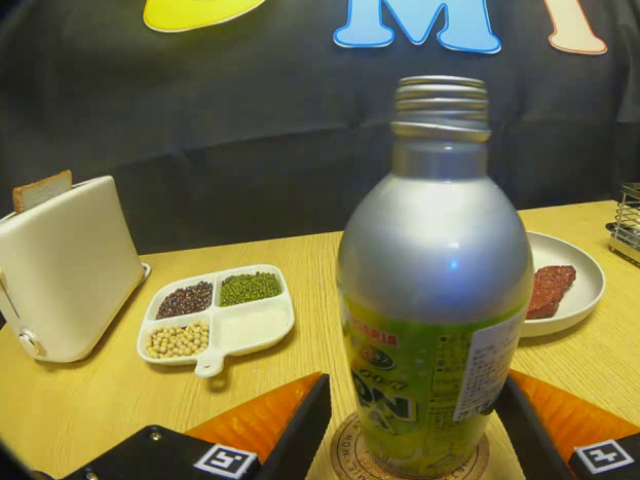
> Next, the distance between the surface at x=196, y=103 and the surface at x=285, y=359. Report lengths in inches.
18.9
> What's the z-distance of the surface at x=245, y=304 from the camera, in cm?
31.1
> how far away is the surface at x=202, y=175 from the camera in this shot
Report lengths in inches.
21.3
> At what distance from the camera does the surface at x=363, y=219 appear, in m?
0.085
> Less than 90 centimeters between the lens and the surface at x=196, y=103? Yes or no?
yes
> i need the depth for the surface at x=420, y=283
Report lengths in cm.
7.1
